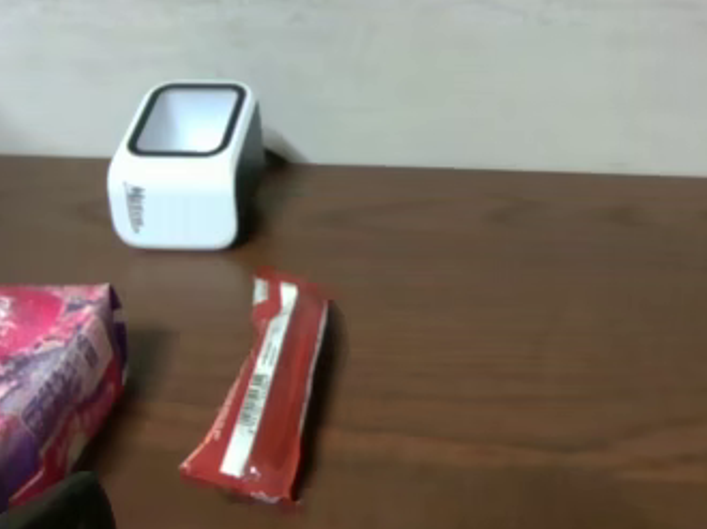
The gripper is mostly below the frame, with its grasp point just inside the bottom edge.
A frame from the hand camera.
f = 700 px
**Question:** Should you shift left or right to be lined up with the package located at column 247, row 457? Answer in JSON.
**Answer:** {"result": "left"}

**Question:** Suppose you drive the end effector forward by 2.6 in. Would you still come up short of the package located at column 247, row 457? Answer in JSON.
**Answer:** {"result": true}

